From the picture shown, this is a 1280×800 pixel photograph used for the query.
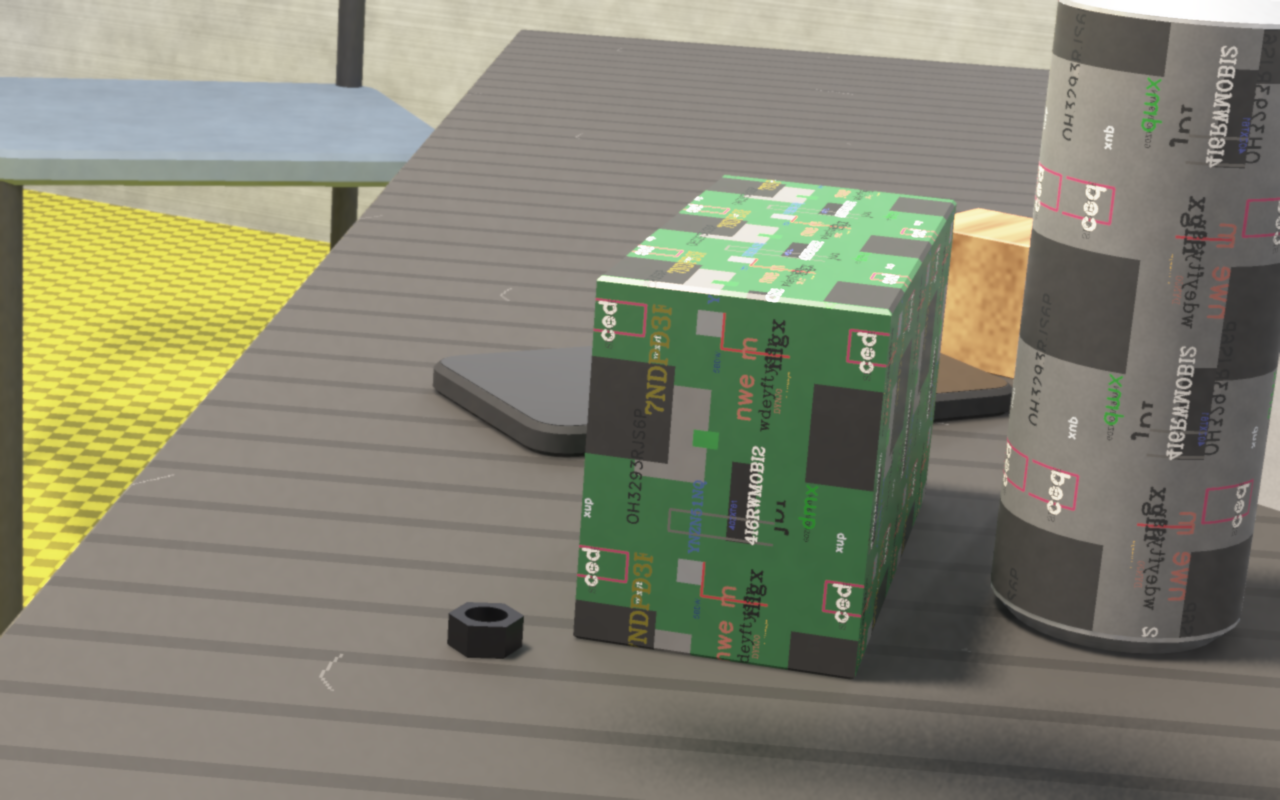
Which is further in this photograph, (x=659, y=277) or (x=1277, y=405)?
(x=1277, y=405)

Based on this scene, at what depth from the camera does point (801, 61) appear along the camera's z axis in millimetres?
1388

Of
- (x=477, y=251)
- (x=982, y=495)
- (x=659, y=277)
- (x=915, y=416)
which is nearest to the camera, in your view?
(x=659, y=277)

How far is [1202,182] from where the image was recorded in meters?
0.455

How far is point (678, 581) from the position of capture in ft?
1.519

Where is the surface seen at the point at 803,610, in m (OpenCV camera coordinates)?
(0.032, 0.041, 0.459)

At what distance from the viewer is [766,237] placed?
499 millimetres

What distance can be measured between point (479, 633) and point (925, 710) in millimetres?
87

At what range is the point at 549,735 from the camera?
1.394 ft

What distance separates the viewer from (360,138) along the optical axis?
2154 mm

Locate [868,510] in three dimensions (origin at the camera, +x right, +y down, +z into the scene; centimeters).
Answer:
(4.4, 2.1, 45.1)

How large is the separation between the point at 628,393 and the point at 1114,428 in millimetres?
98

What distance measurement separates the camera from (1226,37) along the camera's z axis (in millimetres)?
448

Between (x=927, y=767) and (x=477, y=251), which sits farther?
(x=477, y=251)

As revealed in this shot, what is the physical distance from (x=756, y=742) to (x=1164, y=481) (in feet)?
0.344

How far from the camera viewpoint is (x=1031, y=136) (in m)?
1.166

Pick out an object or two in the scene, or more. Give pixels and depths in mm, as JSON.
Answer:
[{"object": "box", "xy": [761, 423], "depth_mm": 451}]

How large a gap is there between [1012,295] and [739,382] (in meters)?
0.260
